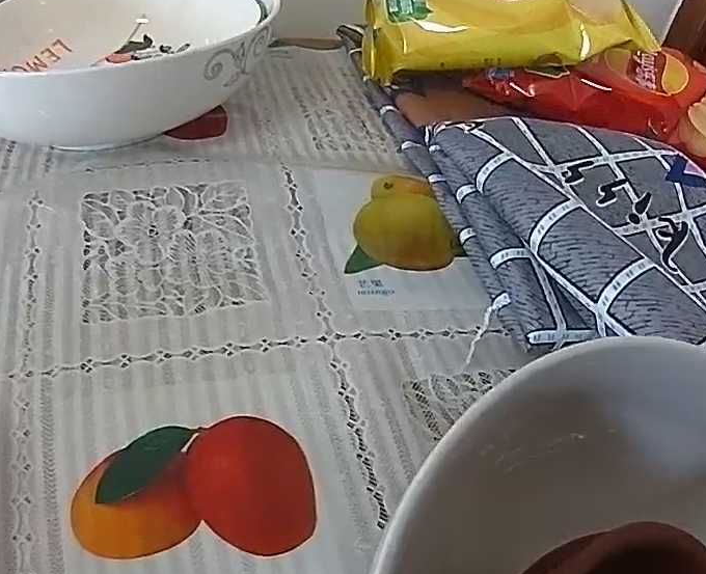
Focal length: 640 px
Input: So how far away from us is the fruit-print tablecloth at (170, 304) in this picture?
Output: approx. 0.258 meters
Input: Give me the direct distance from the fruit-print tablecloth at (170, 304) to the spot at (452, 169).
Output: approx. 0.152 meters
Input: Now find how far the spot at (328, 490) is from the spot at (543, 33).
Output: approx. 0.307 meters
